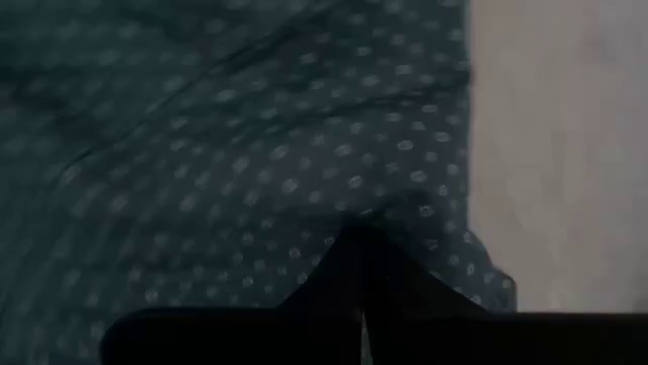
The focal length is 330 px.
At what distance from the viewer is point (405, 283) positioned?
68 mm

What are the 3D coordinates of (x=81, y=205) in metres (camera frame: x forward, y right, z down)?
(0.112, -0.085, 0.007)

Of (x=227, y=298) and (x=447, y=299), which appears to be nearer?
(x=447, y=299)

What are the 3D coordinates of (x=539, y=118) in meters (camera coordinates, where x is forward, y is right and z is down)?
(0.122, 0.080, -0.025)

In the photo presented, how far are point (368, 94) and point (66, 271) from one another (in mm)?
125

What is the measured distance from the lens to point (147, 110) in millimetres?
114

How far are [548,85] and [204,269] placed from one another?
0.14 m

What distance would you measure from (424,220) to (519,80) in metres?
0.06

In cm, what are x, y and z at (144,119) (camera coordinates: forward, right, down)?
(11.4, -6.4, -2.3)

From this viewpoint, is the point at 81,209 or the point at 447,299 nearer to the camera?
the point at 447,299

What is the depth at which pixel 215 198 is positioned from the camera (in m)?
0.12

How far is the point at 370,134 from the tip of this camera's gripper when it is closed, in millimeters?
38

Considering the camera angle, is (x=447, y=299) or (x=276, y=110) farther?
(x=276, y=110)

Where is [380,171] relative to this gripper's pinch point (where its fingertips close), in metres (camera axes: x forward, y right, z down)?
(0.009, 0.009, -0.023)

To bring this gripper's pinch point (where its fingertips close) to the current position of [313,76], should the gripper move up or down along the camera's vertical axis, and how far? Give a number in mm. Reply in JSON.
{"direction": "up", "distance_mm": 56}

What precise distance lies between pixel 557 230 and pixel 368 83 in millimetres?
95

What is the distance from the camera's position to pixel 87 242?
11.5 cm

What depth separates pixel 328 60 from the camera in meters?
0.11

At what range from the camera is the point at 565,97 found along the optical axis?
0.399 feet

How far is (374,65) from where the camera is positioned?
115 millimetres

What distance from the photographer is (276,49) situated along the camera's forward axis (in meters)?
0.11

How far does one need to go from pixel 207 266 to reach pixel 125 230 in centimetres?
3.1

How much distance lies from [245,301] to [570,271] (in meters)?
0.13

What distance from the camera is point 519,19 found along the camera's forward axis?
0.381 feet

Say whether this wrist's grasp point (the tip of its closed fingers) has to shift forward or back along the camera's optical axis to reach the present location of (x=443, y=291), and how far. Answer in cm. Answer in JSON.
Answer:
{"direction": "back", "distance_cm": 4.5}
